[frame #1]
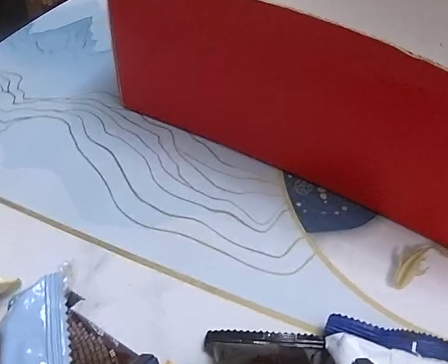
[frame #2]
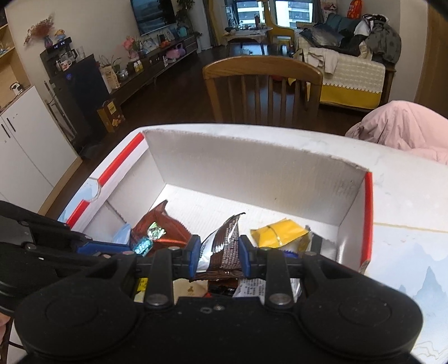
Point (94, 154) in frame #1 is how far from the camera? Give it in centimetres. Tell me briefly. 27.9 cm.
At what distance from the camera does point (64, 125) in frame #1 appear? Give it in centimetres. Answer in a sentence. Point (64, 125) in frame #1 sits about 30.2 cm away.
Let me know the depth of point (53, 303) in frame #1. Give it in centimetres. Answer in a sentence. Its depth is about 14.1 cm.
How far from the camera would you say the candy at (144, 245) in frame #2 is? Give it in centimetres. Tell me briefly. Looks like 20.3 cm.
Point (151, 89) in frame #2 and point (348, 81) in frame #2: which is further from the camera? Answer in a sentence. I think point (151, 89) in frame #2.
